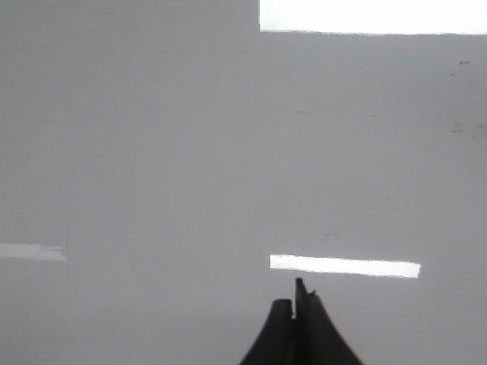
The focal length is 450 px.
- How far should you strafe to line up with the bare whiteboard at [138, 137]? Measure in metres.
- Left: 0.127m.
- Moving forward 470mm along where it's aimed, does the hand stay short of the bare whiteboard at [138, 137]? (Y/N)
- N.
